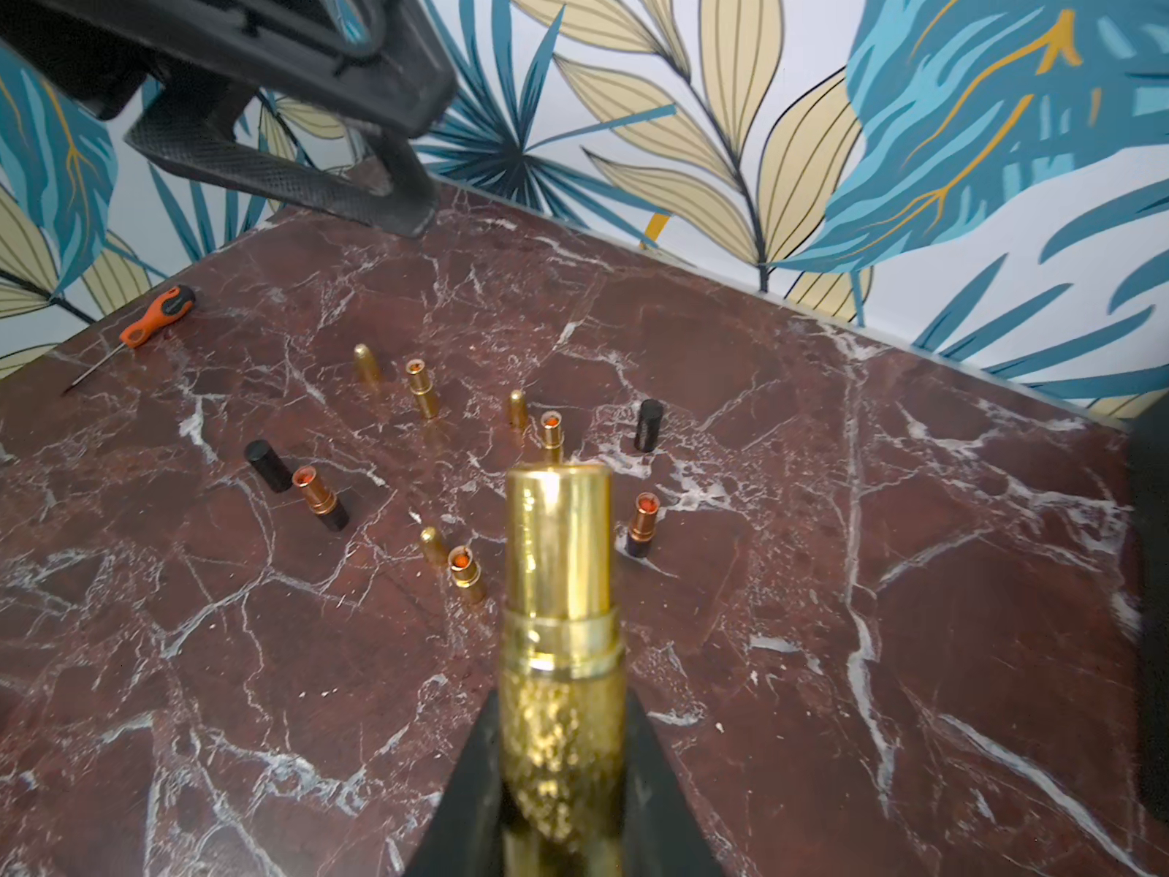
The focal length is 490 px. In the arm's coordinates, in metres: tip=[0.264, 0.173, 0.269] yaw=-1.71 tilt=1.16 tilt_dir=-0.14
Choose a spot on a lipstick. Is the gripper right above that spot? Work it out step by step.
Lipstick: pixel (562, 593)
Spot straight below the gripper: (560, 713)
Offset right in the image: about 0.000 m
Offset up in the image: about 0.007 m
Image right, in the arm's axes = (cos(yaw), sin(yaw)) = (cos(-1.71), sin(-1.71)) = (-0.139, -0.990)
Image up, in the arm's axes = (-sin(yaw), cos(yaw)) = (0.990, -0.139)
Move = offset right * image right + offset up * image up = 0.000 * (-0.139, -0.990) + 0.007 * (0.990, -0.139) = (0.007, -0.001) m
Target = tip + move = (0.264, 0.173) + (0.007, -0.001) = (0.271, 0.172) m
Length of the move = sqrt(0.007^2 + (-0.001)^2) = 0.007 m
Lined up (within 0.02 m)? 0.007 < 0.02, so yes
